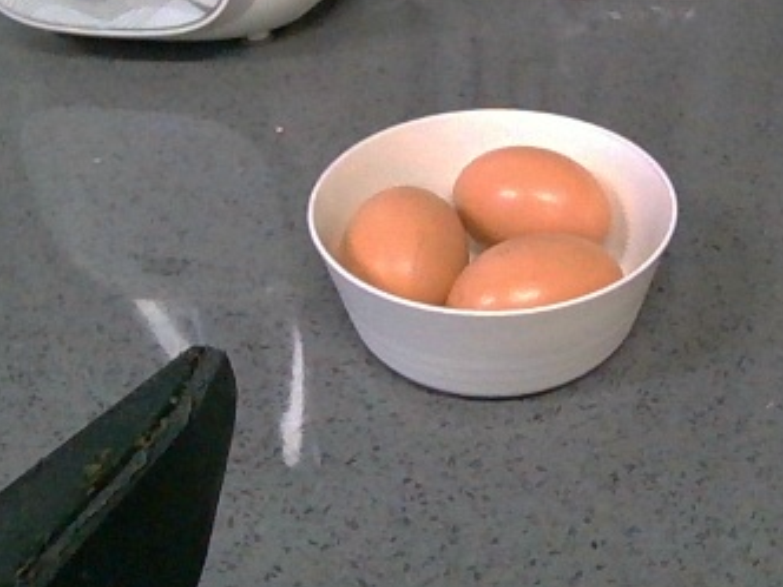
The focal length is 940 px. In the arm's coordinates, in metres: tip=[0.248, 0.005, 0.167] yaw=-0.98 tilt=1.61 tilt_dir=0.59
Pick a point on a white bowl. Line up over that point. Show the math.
White bowl: at (449, 350)
Spot straight below the gripper: below the picture
Gap right in the picture ≈ -0.030 m
Gap up in the picture ≈ 0.133 m
Picture right, in the arm's axes = (cos(yaw), sin(yaw)) = (cos(-0.98), sin(-0.98)) = (0.557, -0.830)
Picture up, in the arm's axes = (-sin(yaw), cos(yaw)) = (0.830, 0.557)
Move = gap right × picture right + gap up × picture up = -0.030 × (0.557, -0.830) + 0.133 × (0.830, 0.557) = (0.094, 0.099) m
Goal = tip + move = (0.248, 0.005) + (0.094, 0.099) = (0.342, 0.104) m
Distance to move = √(0.094² + 0.099²) = 0.137 m
Lined up before moving (within 0.02 m)? 0.137 ≥ 0.02, so no
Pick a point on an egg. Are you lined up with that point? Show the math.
Egg: at (531, 269)
Spot straight below the gripper: below the picture
Gap right in the picture ≈ -0.007 m
Gap up in the picture ≈ 0.150 m
Picture right, in the arm's axes = (cos(yaw), sin(yaw)) = (cos(-0.98), sin(-0.98)) = (0.557, -0.830)
Picture up, in the arm's axes = (-sin(yaw), cos(yaw)) = (0.830, 0.557)
Move = gap right × picture right + gap up × picture up = -0.007 × (0.557, -0.830) + 0.150 × (0.830, 0.557) = (0.121, 0.089) m
Goal = tip + move = (0.248, 0.005) + (0.121, 0.089) = (0.369, 0.094) m
Distance to move = √(0.121² + 0.089²) = 0.150 m
Lined up (within 0.02 m)? 0.150 ≥ 0.02, so no
